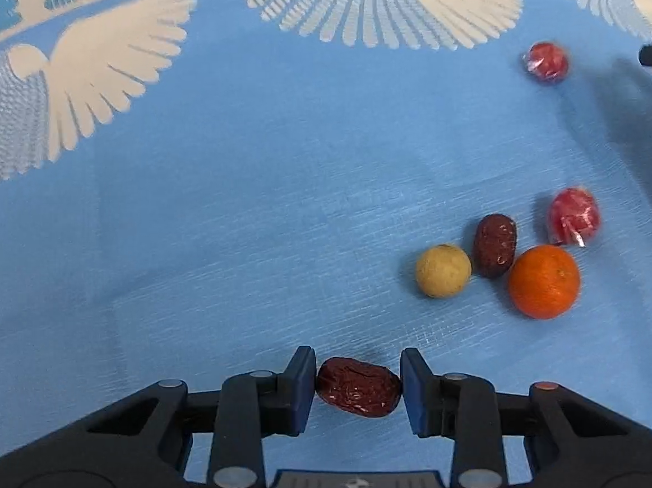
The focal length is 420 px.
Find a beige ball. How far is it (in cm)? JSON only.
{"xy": [445, 267], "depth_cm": 18.6}
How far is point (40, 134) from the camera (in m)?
0.22
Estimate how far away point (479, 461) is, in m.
0.07
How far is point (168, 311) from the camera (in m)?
0.18
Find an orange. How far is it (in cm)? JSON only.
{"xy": [545, 277], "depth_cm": 18.2}
